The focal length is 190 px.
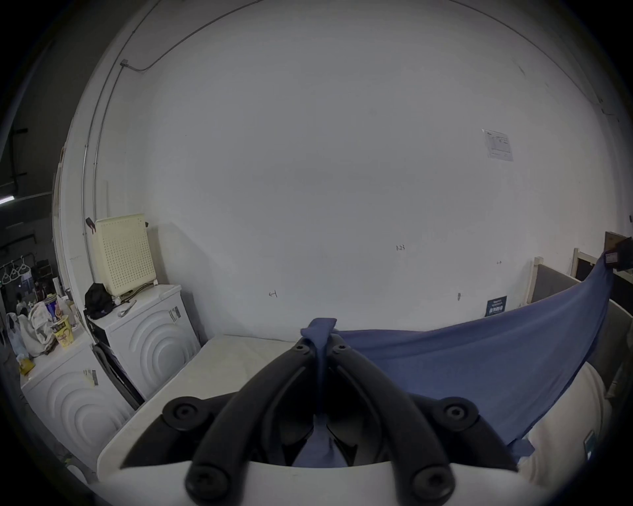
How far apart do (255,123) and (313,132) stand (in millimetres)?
317

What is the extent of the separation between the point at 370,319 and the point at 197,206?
3.700 feet

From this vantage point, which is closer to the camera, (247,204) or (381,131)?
(381,131)

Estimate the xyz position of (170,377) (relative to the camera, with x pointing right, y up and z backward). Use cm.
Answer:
(-80.6, -68.3, -67.7)

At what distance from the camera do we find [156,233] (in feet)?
3.414

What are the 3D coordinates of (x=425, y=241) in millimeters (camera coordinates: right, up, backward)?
(487, 54, -757)

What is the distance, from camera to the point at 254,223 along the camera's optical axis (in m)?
0.882

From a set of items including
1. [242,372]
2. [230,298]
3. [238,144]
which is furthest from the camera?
[230,298]

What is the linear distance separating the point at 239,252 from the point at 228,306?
0.359 meters

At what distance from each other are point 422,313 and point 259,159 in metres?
1.109

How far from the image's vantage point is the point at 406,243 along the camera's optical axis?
0.776 m

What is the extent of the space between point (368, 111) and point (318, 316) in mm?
1020

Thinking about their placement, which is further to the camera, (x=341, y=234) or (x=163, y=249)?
(x=163, y=249)

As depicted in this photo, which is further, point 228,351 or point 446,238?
point 228,351

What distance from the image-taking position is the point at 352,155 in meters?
0.737

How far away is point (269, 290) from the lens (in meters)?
0.948

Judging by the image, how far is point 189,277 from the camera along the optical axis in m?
1.047

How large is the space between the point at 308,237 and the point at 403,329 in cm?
67.7

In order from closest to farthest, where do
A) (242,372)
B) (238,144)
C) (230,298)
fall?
(242,372), (238,144), (230,298)

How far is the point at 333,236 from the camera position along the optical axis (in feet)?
2.721

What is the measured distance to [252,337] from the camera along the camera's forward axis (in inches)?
40.58

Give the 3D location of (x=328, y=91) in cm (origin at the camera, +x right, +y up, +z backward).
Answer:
(5.7, 77.2, -67.7)

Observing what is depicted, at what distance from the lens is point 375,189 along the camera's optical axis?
2.471ft
